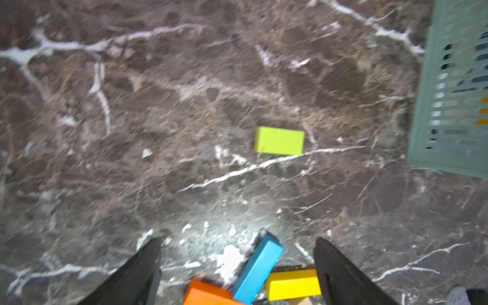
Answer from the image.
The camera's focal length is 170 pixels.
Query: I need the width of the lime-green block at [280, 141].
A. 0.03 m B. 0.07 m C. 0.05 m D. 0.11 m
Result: A
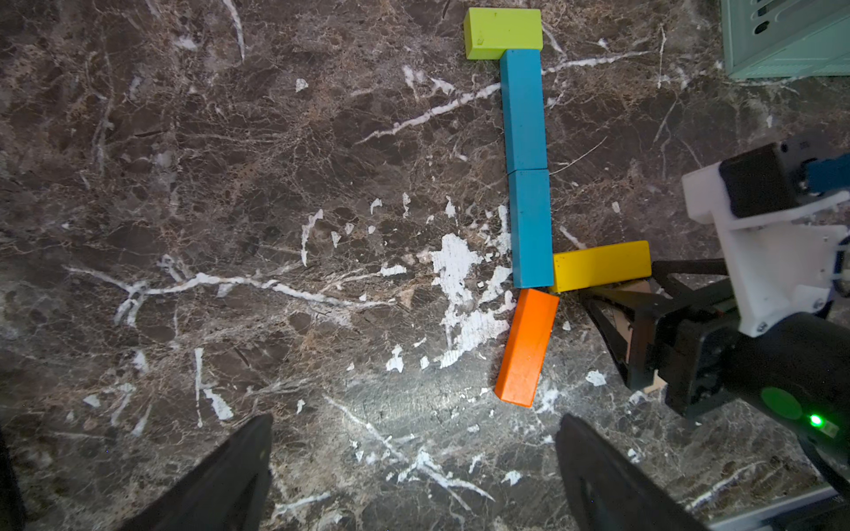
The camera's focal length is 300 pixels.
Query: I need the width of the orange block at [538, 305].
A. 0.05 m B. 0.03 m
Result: B
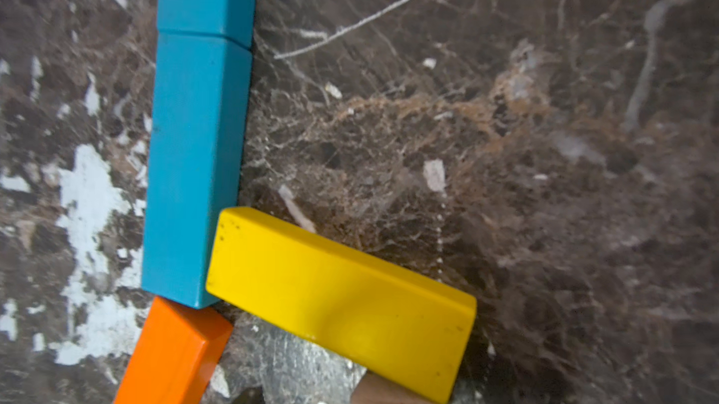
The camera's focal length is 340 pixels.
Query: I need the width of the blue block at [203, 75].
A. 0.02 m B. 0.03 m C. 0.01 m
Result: B
